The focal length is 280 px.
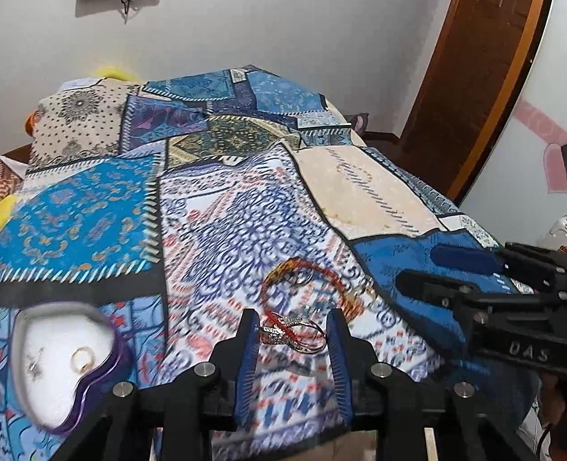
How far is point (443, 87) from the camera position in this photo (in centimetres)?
155.9

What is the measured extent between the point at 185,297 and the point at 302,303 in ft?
0.289

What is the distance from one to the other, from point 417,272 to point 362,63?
1.856 meters

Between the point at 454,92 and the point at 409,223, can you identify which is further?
the point at 454,92

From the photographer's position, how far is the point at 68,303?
153 mm

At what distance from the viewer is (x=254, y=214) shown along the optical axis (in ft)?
0.753

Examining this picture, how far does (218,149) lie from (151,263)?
0.249 meters

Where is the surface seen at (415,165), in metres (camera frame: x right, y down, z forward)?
(1.031, -0.527, 1.972)

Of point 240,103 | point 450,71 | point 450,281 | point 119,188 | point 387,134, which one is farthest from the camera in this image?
point 387,134

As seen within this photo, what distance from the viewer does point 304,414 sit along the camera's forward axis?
11.6 centimetres

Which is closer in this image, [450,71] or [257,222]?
[257,222]

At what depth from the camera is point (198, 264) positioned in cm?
21.9

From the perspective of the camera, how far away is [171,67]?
113.7cm

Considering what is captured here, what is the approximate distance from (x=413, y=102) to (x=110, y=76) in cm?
208.8

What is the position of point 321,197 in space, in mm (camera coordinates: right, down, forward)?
(39, -35, 289)

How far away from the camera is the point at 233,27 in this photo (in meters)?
1.113

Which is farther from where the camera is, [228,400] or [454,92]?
[454,92]

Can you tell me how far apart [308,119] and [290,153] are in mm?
378

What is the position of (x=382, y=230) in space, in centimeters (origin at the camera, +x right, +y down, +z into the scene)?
(9.6, -0.1, 25.7)

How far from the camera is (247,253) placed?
200 millimetres

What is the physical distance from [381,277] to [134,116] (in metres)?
0.580

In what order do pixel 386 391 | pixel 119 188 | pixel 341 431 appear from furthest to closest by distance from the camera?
pixel 119 188 → pixel 341 431 → pixel 386 391

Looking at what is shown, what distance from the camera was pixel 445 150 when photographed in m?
1.658
